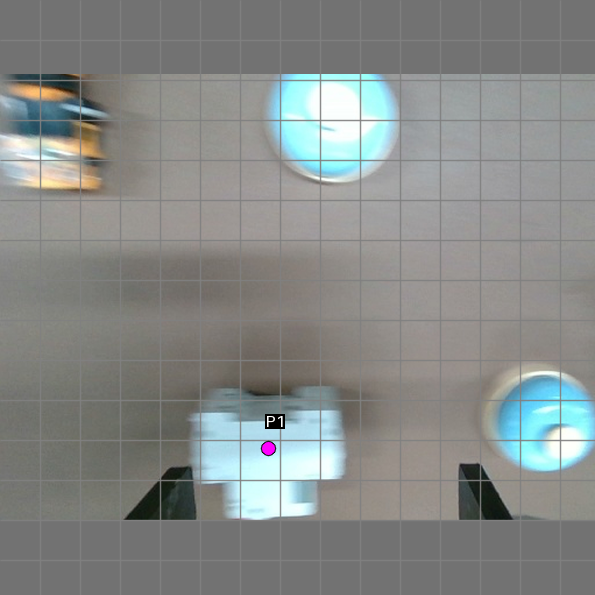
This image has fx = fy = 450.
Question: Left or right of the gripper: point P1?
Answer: Left

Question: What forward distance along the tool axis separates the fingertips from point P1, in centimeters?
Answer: 8.1 cm

